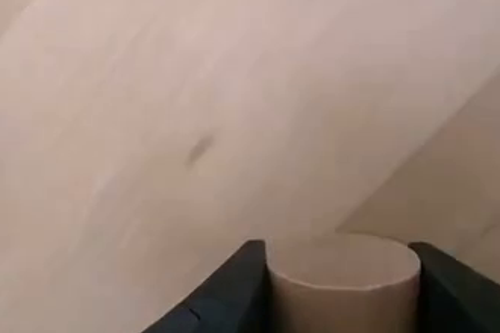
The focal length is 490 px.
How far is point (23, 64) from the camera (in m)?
0.123
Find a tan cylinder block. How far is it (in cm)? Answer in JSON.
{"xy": [343, 308], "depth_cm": 8.3}
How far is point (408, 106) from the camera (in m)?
0.116
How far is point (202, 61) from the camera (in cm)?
11.9
